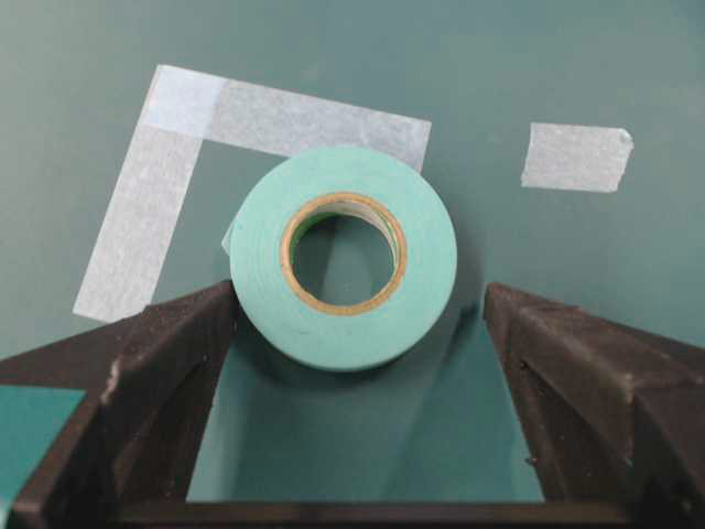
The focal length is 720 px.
> Find any tape. Give the pixel, then the depth in centimeters.
(343, 256), 18 cm
> Estimate depth: the spot at pixel (523, 118). Roughly is fine.
about 19 cm
> What distance separates the short loose strip from the camera? Roughly is fine.
about 19 cm
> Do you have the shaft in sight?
no
> Which is at less depth: the spot at pixel (664, 421) or the spot at pixel (337, 251)?
the spot at pixel (664, 421)
